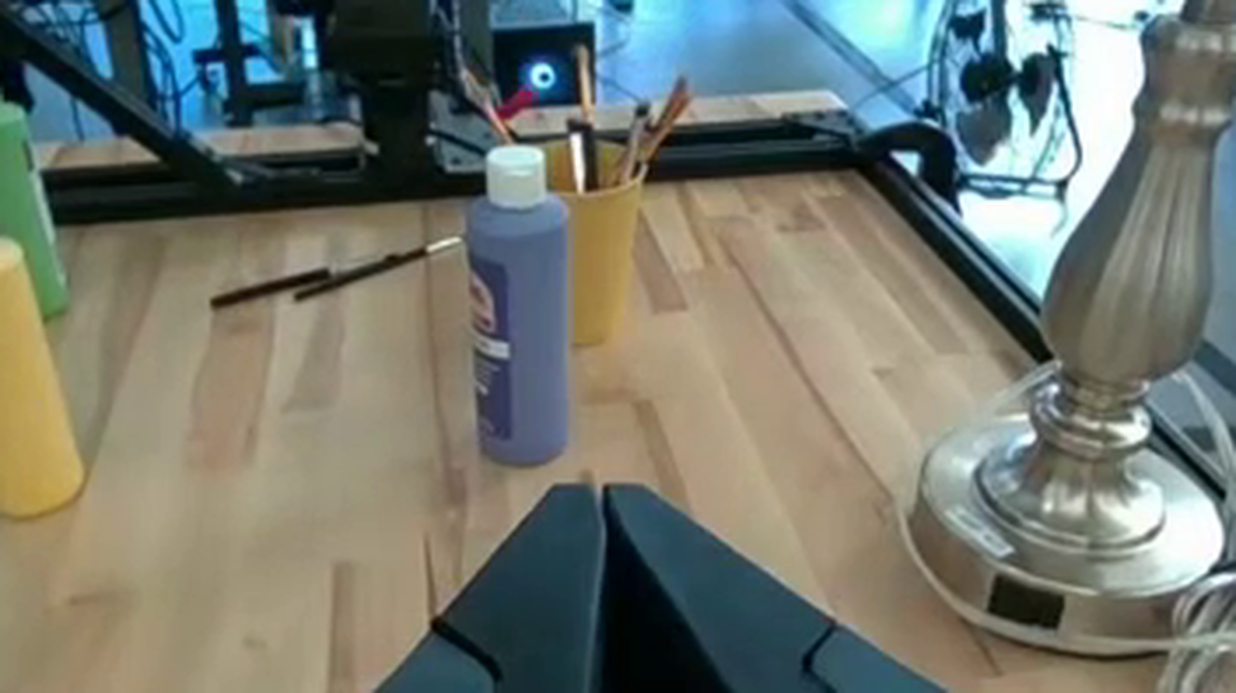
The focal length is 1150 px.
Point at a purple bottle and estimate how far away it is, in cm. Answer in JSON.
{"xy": [512, 229], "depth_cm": 52.5}
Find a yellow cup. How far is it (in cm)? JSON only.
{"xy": [607, 211], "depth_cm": 64.1}
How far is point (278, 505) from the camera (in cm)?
57.1
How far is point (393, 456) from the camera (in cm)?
60.3
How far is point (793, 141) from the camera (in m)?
0.919
